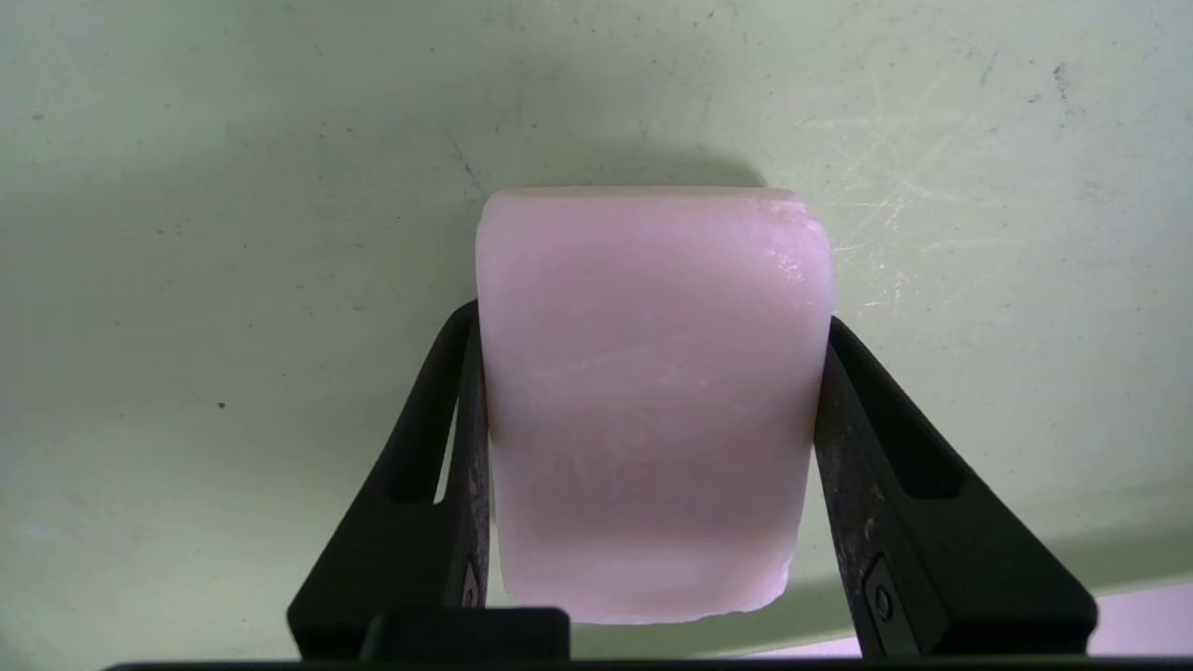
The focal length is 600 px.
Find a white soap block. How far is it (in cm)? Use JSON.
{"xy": [656, 287], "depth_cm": 9.9}
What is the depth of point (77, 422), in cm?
13.6
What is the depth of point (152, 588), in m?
0.154
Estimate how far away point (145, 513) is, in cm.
14.5
